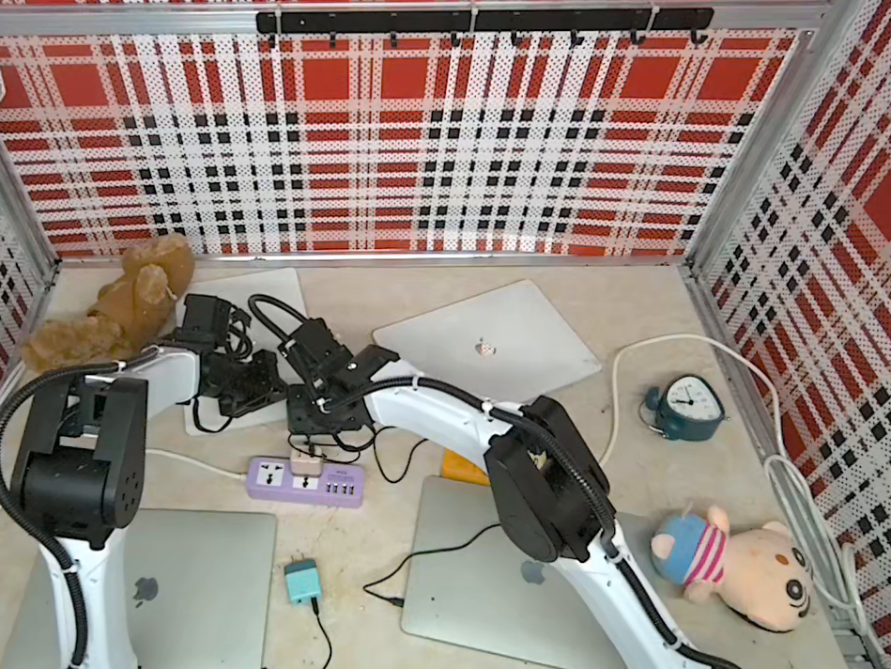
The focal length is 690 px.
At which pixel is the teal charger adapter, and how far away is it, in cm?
(303, 583), 85.3 cm
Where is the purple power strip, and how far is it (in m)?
(269, 477), 0.936 m
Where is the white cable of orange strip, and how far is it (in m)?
(677, 335), 1.121 m
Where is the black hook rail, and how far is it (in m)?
(431, 19), 0.897 m
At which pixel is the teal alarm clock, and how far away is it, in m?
(687, 406), 0.986 m
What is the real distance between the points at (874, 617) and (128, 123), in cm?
123.4
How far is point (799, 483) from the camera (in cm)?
100.2
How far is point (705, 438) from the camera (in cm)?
99.5
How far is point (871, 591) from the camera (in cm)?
88.3
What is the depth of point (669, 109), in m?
1.050
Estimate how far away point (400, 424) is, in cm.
72.4
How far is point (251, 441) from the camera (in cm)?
100.1
